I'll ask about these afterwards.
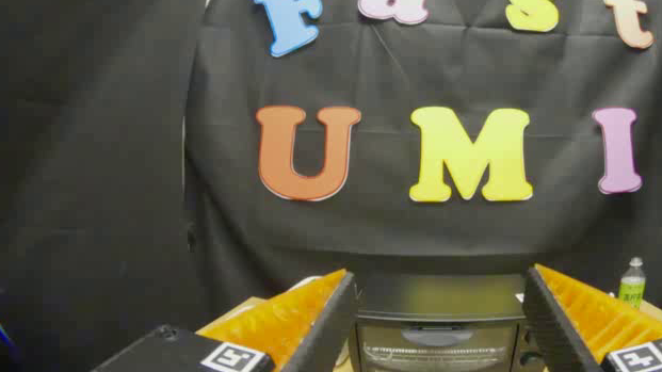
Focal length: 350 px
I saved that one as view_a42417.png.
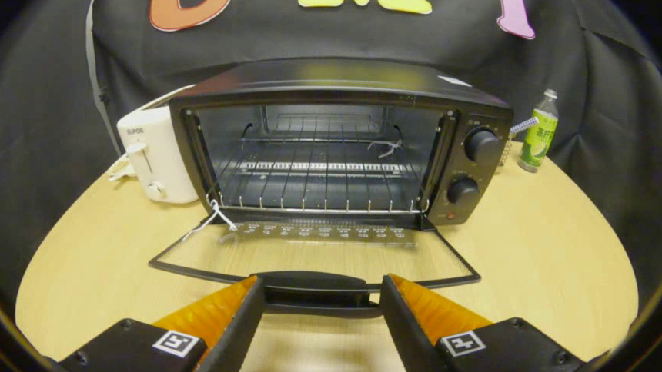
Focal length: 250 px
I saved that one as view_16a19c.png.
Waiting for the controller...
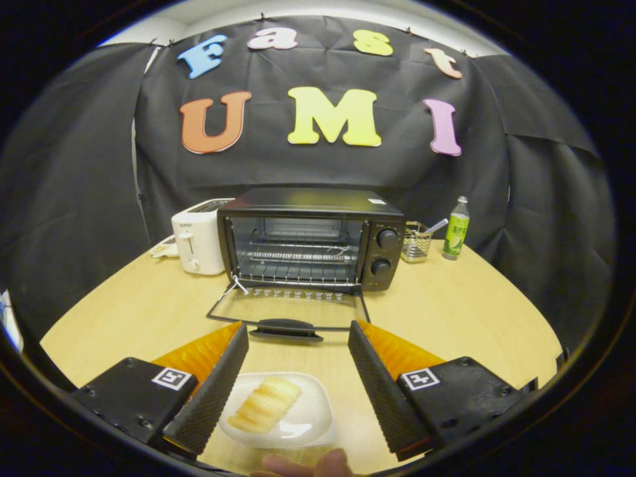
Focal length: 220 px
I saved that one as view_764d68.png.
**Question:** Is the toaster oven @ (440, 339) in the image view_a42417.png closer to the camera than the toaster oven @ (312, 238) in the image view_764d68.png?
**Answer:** Yes

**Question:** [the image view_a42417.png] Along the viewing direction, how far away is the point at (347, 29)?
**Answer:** About 1000 mm

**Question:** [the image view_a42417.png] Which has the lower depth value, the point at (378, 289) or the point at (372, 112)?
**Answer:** The point at (378, 289)

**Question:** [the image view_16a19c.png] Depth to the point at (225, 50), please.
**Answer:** About 498 mm

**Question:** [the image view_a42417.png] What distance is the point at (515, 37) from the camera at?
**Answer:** About 875 mm

